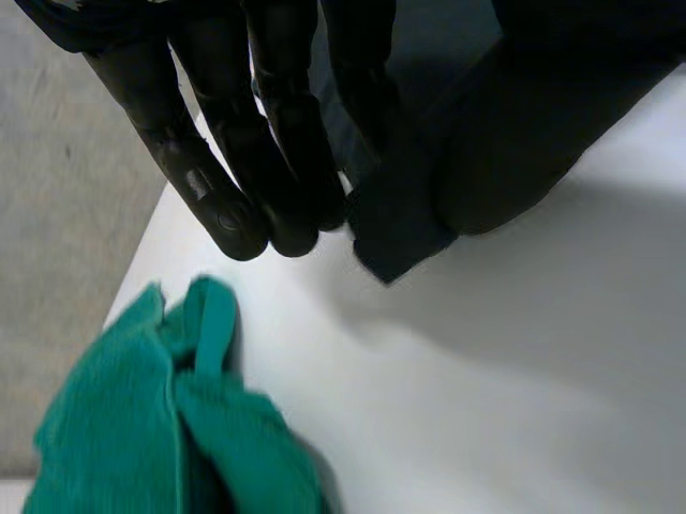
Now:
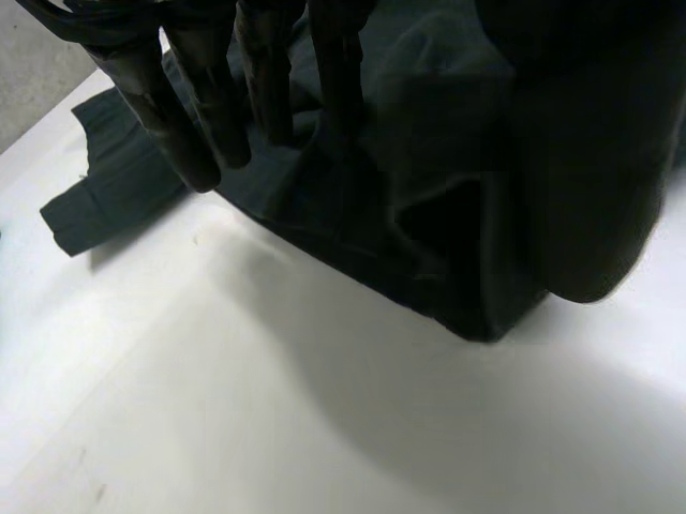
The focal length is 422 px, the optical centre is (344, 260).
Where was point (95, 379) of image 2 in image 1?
out of view
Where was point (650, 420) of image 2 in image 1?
out of view
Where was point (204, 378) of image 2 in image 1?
out of view
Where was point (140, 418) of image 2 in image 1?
out of view
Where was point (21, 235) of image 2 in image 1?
[268, 282]
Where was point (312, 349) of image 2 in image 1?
out of view
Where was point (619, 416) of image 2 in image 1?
out of view
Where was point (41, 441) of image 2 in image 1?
out of view
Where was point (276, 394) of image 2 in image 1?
out of view
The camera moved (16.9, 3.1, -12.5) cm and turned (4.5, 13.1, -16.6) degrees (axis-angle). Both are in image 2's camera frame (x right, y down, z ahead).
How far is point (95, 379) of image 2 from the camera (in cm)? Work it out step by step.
In image 1: out of view, so can't triangulate
Depth by eye ≈ 20.1 cm
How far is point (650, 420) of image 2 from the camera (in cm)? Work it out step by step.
In image 1: out of view, so can't triangulate
Depth by eye ≈ 10.4 cm
